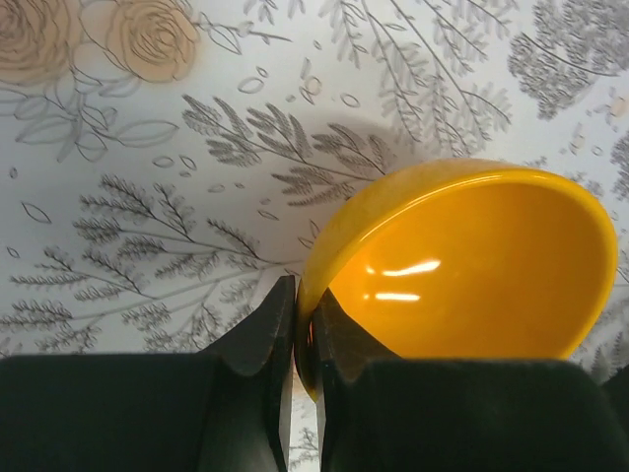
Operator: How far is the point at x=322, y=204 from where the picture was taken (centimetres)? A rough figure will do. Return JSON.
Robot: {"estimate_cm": 17}
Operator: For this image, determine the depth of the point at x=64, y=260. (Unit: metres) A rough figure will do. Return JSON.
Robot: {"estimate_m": 0.14}
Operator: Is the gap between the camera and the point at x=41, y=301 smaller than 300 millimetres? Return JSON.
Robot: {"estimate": true}
